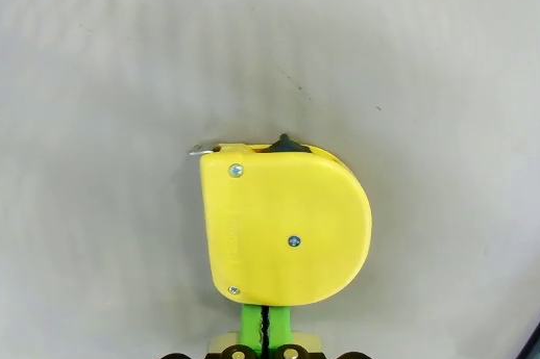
The tape measure at 287,223 appears at a camera distance of 11.2cm.
The breadth of the tape measure at 287,223 is about 5.1cm.
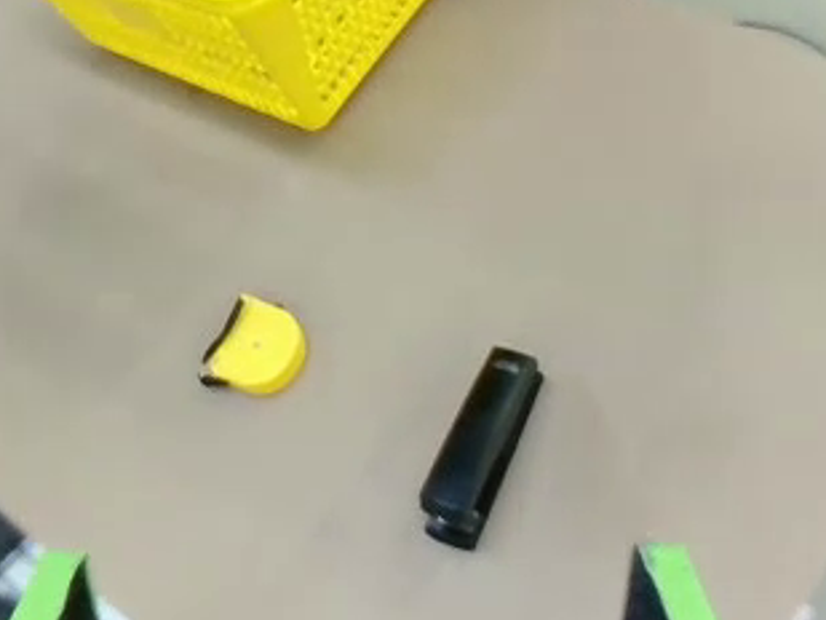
The tape measure at 260,348 appears at a camera distance of 62.5cm.
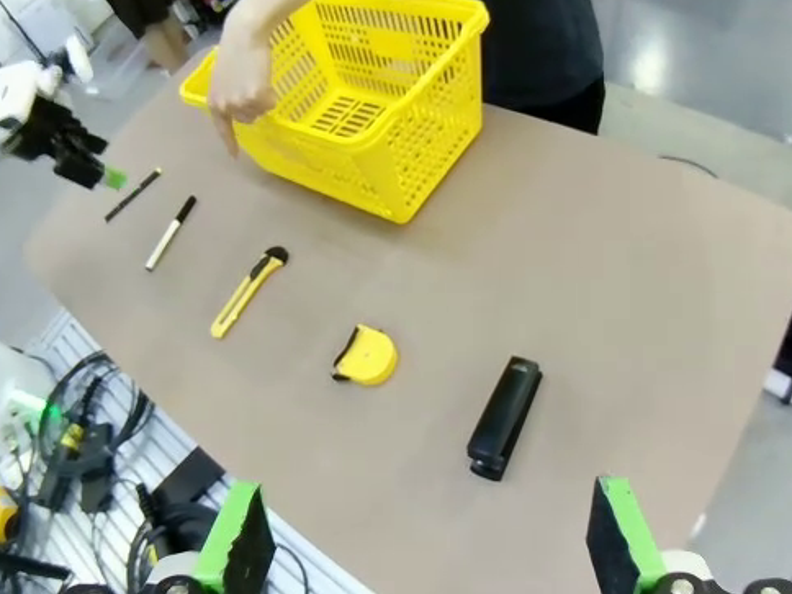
The stapler at 506,418 appears at a camera distance of 53.6cm.
